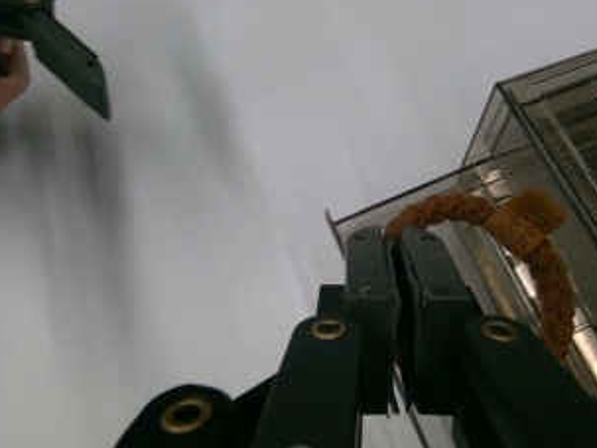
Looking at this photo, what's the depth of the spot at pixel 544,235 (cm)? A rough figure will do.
8
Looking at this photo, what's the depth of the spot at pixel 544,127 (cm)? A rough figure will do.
13
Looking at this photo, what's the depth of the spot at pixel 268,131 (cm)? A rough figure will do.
27
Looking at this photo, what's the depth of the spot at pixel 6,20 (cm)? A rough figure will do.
19
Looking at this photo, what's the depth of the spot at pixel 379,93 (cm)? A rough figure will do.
26
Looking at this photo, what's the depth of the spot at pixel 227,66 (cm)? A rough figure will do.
29
